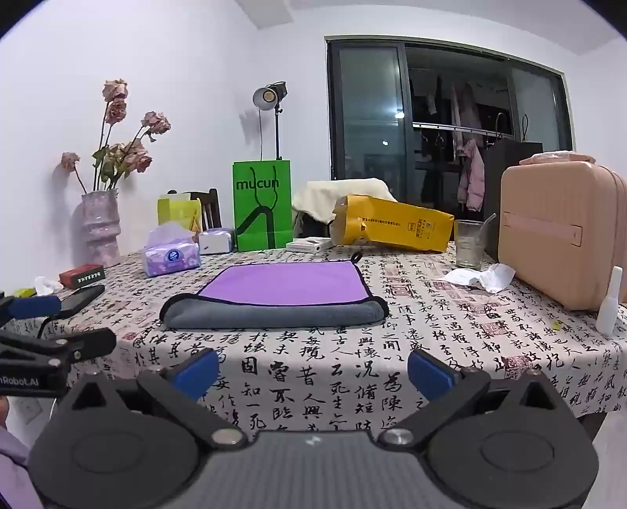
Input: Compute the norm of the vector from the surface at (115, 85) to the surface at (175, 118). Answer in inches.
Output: 27.7 in
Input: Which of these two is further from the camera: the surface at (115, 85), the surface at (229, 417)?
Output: the surface at (115, 85)
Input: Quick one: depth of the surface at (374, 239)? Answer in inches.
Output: 28.8 in
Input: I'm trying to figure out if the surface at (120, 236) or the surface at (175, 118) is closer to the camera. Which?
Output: the surface at (120, 236)
